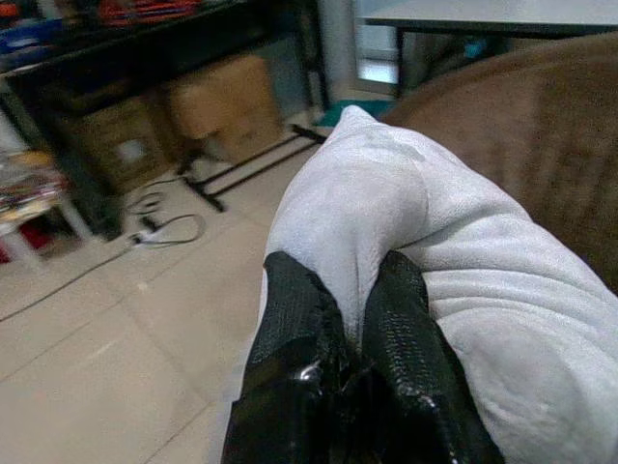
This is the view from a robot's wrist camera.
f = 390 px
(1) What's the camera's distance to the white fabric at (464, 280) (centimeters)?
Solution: Approximately 10.3 centimetres
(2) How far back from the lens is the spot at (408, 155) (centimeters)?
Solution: Approximately 12.2 centimetres
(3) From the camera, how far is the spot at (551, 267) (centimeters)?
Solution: Approximately 10.4 centimetres
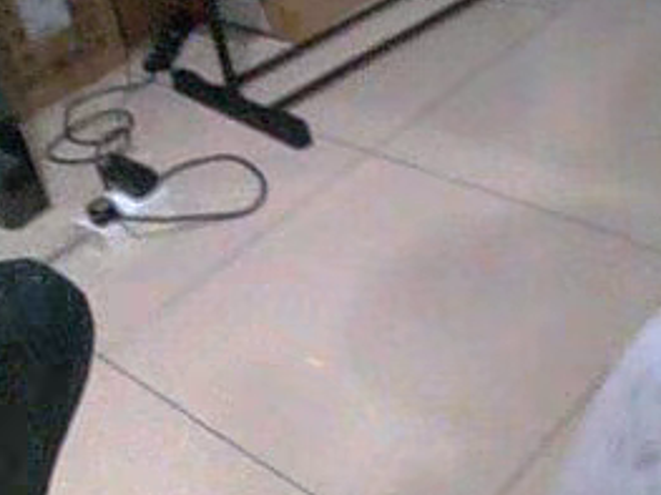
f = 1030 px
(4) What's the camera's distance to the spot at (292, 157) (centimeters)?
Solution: Approximately 163.5 centimetres
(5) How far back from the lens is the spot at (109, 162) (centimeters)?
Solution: Approximately 158.3 centimetres
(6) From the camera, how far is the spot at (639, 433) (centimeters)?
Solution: Approximately 71.6 centimetres
